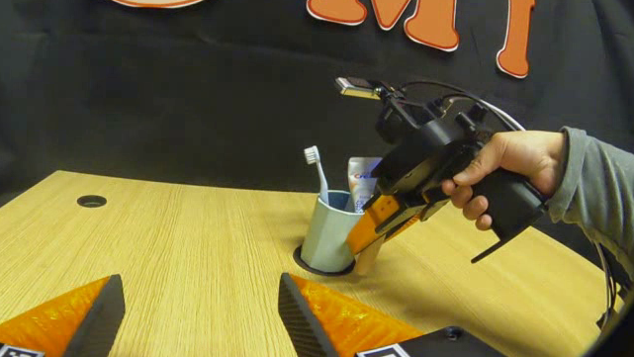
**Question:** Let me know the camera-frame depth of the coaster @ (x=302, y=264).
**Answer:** 0.480 m.

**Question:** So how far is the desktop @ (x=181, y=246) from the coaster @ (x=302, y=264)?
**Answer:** 0.189 m.

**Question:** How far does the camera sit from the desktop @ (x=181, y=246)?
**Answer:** 0.444 m.

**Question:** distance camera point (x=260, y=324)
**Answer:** 0.345 m.

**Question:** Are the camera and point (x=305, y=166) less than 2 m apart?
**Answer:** Yes.

